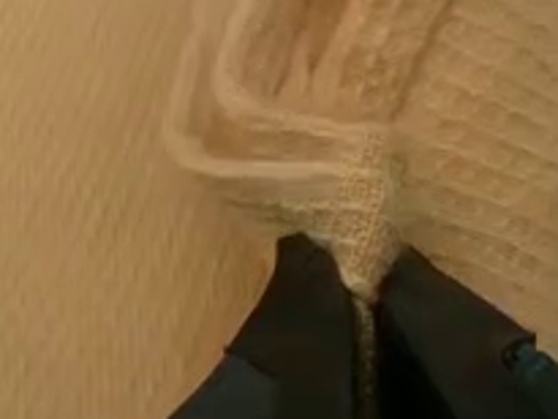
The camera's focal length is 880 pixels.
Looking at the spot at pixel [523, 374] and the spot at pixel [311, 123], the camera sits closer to the spot at pixel [523, 374].
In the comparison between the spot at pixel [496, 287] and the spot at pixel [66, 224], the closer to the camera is the spot at pixel [496, 287].
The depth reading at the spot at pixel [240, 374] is 0.07m.
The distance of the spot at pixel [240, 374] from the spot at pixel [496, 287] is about 0.06m.
